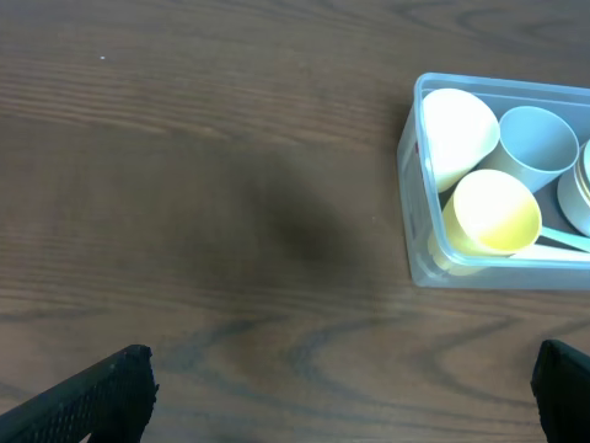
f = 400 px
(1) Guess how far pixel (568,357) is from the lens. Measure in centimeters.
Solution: 7.4 cm.
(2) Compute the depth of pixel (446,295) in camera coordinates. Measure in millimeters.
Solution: 361 mm.
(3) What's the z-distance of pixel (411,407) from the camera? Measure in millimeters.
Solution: 317 mm.
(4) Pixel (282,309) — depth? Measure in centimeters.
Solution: 34.7 cm.
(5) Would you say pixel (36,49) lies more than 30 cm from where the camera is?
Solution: Yes.
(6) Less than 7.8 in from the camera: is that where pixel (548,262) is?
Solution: No.
